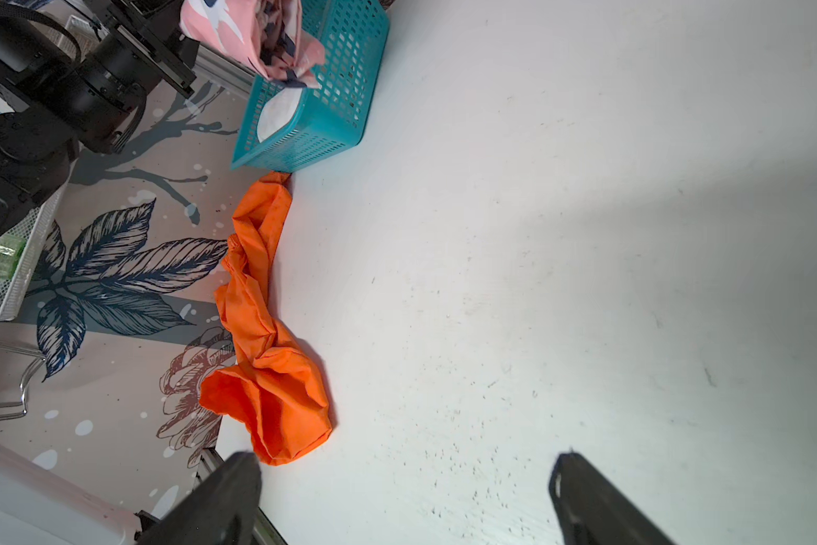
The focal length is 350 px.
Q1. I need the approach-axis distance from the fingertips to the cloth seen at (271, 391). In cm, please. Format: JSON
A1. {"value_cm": 27.5}

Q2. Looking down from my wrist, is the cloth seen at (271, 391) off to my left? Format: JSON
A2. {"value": true}

